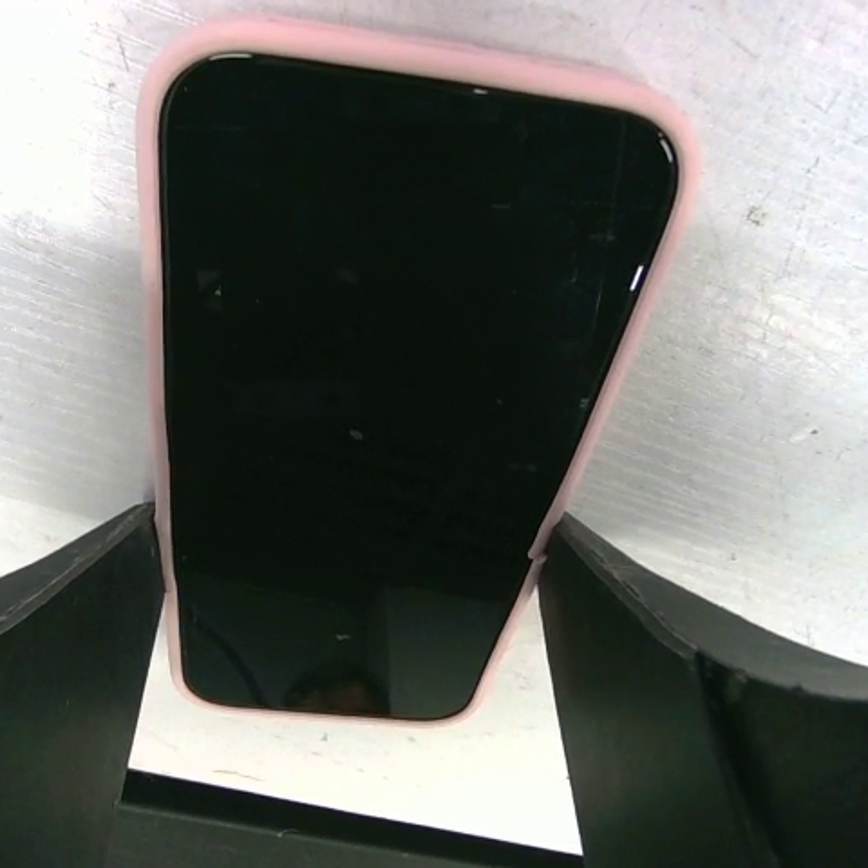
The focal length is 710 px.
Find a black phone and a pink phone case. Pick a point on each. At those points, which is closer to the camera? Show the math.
Black phone: pixel (380, 362), depth ≈ 11.4 cm
Pink phone case: pixel (398, 55), depth ≈ 8.9 cm
Comparison: 8.9 < 11.4
Answer: pink phone case
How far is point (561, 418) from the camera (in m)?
0.120
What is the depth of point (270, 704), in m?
0.171
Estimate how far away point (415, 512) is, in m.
0.133
